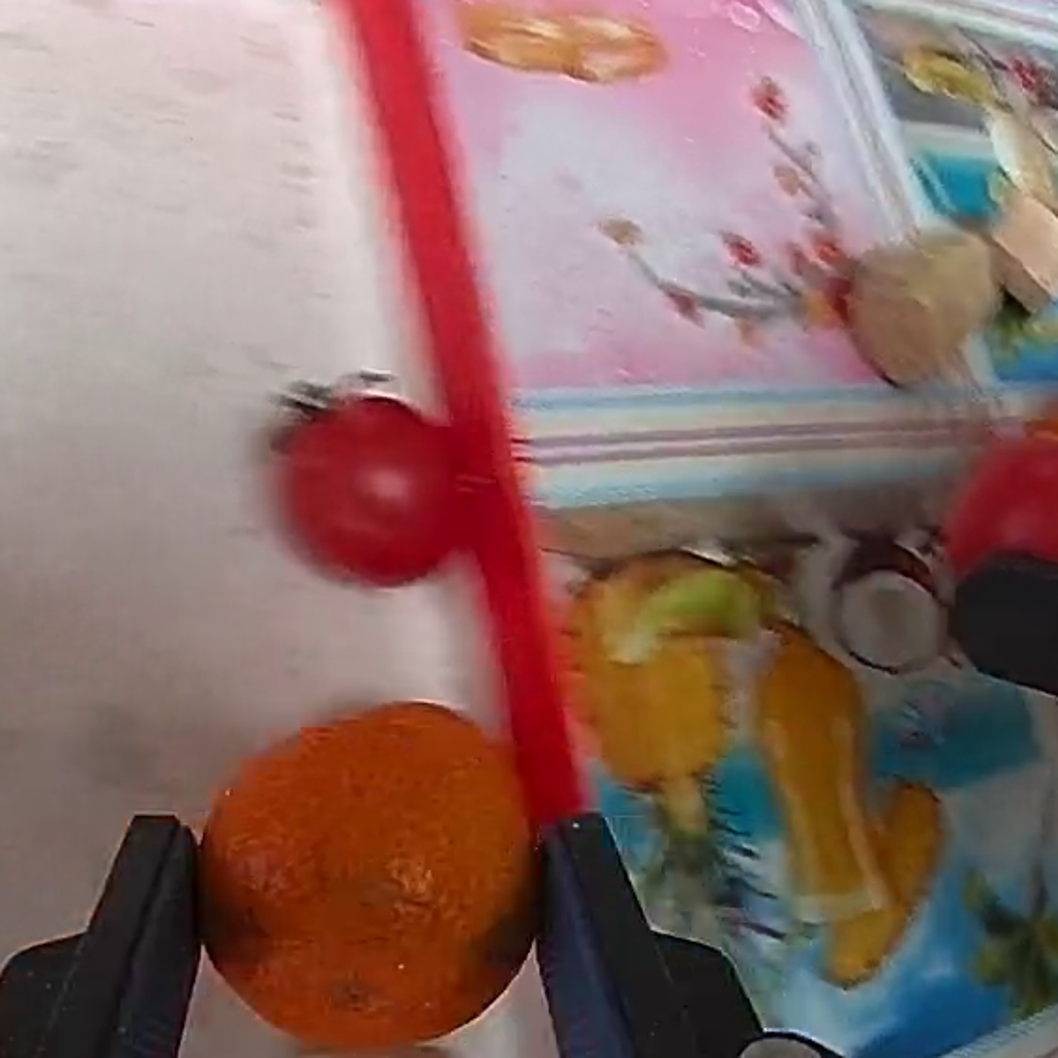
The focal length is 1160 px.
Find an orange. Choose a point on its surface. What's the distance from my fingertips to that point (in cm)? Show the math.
Where the fingertips would meet: pixel (360, 848), depth ≈ 13.1 cm
Orange: pixel (363, 854), depth ≈ 10.7 cm
Ahead = object depth − fingertip depth = 10.7 − 13.1 = -2.4 cm
Right of the fingertips ≈ 0.0 cm
Down from the fingertips ≈ -0.6 cm
Distance = √(ahead² + right² + down²) = √((-2.4)² + 0.0² + (-0.6)²) = 2.5 cm
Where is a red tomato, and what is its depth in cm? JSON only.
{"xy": [1042, 497], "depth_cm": 14.7}
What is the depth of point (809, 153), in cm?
27.0
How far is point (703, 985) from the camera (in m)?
0.087
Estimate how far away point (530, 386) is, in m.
0.227
